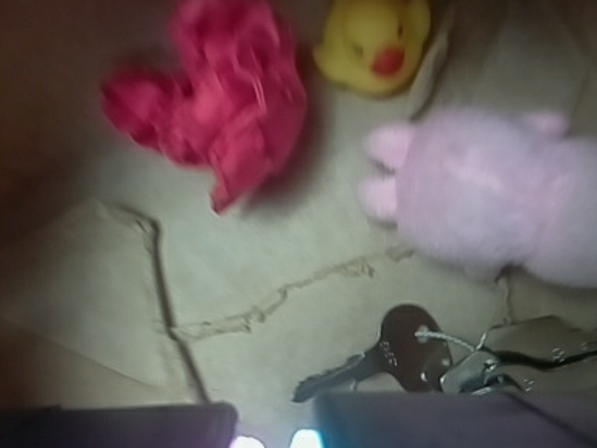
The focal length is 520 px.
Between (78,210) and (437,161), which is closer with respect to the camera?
(437,161)

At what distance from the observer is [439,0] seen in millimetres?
160

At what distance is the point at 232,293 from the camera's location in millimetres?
172

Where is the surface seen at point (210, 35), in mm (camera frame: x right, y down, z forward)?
(-23, -50, 135)

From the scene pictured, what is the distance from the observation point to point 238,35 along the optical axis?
0.132m

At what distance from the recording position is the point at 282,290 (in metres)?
0.170

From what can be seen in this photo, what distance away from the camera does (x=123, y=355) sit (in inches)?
6.84

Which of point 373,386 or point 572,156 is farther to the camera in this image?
point 373,386

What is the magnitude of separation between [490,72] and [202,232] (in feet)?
0.341

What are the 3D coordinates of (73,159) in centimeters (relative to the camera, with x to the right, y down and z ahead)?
(-8.0, -2.4, 17.9)

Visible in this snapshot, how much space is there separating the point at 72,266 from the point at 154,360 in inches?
1.81

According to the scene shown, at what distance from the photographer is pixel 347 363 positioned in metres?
0.164

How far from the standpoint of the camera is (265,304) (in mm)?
170

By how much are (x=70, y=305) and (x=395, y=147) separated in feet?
0.409

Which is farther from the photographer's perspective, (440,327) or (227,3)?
(440,327)

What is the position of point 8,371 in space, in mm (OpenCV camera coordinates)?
(-109, 55, 180)

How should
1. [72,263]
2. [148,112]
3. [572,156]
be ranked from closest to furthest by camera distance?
1. [572,156]
2. [148,112]
3. [72,263]

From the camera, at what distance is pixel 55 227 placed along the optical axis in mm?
181

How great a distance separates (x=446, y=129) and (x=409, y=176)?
0.015m

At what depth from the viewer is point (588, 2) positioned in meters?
0.143

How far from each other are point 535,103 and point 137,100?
0.391ft

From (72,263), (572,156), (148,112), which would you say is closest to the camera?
(572,156)
